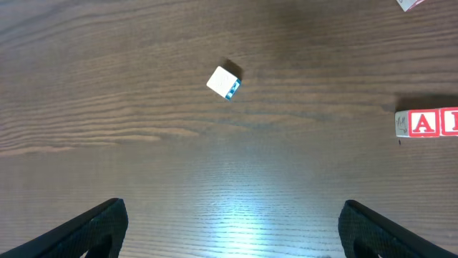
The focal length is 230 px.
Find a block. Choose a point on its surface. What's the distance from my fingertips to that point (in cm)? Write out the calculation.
Where the fingertips would meet: at (228, 212), depth ~ 9.5 cm
Block: at (223, 82), depth ~ 29.6 cm
Forward = object depth - fingertip depth = 29.6 - 9.5 = 20.1 cm
Right of the fingertips ~ -0.8 cm
Down from the fingertips ~ -9.3 cm
Total distance = sqrt(forward**2 + right**2 + down**2) = sqrt(20.1**2 + (-0.8)**2 + (-9.3)**2) = 22.2 cm
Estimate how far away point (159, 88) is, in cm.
34.8
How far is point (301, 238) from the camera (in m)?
0.306
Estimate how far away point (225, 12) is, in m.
0.327
